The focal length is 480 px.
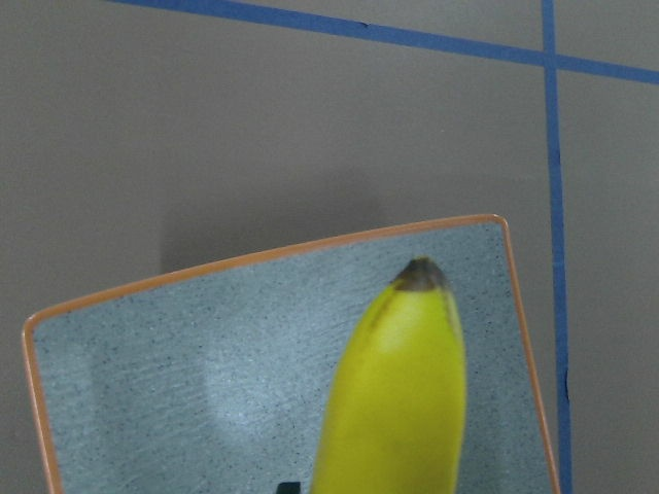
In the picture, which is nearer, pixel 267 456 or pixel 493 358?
pixel 267 456

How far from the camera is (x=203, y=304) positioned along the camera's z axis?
0.638ft

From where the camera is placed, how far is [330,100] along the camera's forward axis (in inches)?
10.85

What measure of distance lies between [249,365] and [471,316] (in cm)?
10.9

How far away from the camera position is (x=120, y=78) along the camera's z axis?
0.241 metres

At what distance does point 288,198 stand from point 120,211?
0.284ft

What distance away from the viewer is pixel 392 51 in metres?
0.289

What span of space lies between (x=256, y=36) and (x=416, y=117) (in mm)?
104

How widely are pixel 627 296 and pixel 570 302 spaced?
5.2 centimetres

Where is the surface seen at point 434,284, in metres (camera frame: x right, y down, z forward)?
(0.049, 0.017, 0.225)

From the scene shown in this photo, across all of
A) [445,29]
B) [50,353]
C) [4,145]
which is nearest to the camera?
[50,353]

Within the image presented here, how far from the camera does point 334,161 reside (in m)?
0.275

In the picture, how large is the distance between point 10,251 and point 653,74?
1.427 feet

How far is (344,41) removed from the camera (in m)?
0.280

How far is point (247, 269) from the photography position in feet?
0.652

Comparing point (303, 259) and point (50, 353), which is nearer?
point (50, 353)

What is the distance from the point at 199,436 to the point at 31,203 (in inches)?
5.35

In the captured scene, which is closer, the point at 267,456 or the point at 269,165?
the point at 267,456

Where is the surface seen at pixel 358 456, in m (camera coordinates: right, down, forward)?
(0.013, 0.093, 0.214)

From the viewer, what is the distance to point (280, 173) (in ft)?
0.869

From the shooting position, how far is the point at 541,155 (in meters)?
0.321

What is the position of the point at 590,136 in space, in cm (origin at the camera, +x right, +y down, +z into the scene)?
(18.3, -7.9, 33.5)

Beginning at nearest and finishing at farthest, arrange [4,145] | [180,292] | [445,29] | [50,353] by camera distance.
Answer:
[50,353], [180,292], [4,145], [445,29]
